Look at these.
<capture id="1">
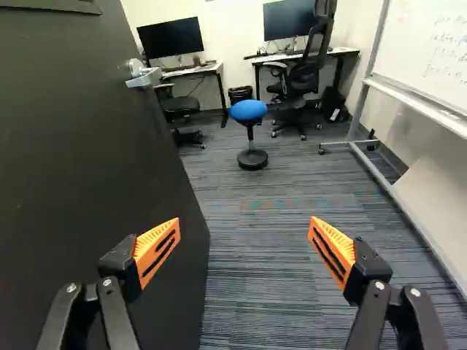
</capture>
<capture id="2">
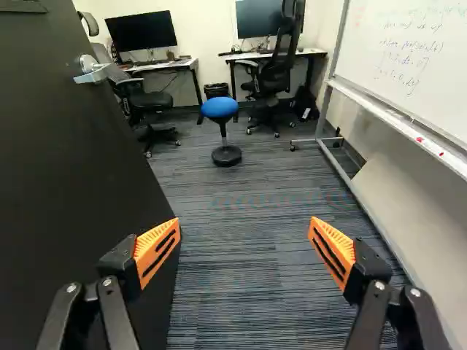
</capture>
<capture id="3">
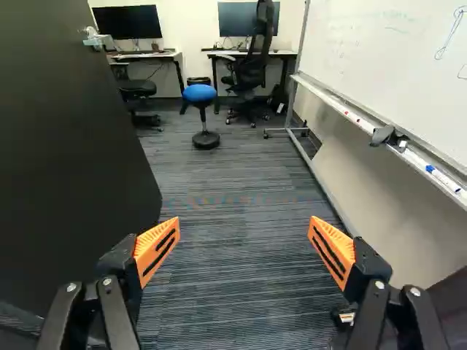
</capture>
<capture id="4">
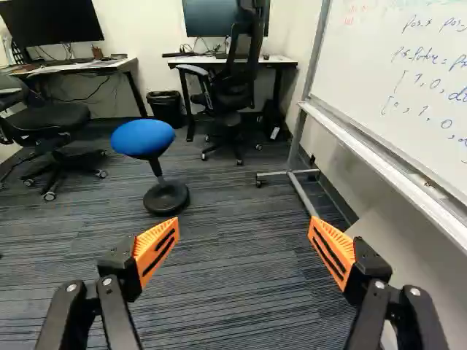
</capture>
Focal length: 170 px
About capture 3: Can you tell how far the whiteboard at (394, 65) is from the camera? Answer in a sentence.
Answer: The whiteboard at (394, 65) lies at roughly 70 cm from the camera.
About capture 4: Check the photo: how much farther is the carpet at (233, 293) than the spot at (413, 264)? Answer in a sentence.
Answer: Taking the spot at (413, 264) as the reference, the carpet at (233, 293) is farther away by 23 cm.
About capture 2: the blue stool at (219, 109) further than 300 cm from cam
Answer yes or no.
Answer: no
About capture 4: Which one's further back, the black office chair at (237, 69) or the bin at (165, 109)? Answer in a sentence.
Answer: Comparing the bin at (165, 109) and the black office chair at (237, 69), the more distant object is the bin.
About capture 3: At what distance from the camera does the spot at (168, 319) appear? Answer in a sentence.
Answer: In camera coordinates, the spot at (168, 319) has a depth of 81 cm.
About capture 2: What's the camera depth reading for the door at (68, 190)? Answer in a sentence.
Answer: The z-distance from the camera to the door at (68, 190) is 38 cm.
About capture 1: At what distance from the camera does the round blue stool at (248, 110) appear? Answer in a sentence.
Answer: The round blue stool at (248, 110) is at a depth of 138 cm.
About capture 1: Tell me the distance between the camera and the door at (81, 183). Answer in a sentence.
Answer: Measured from the camera, the door at (81, 183) is 28 cm away.
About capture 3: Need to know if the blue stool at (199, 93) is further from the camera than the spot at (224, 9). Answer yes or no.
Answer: no
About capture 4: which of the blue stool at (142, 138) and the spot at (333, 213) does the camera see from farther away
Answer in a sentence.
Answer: Comparing the spot at (333, 213) and the blue stool at (142, 138), the more distant object is the spot at (333, 213).
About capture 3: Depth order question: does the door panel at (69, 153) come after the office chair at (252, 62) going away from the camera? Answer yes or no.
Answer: no
